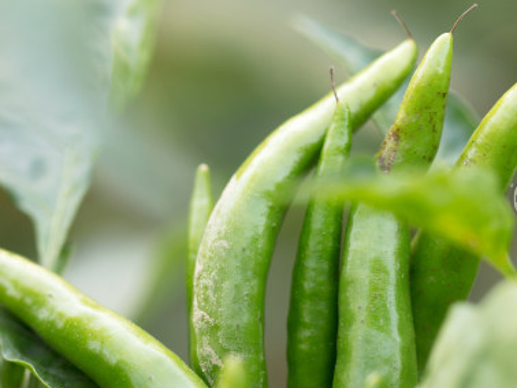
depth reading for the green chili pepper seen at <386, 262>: 30 cm.
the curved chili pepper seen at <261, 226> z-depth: 31 cm.
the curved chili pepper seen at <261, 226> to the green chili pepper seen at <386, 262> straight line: 3 cm.
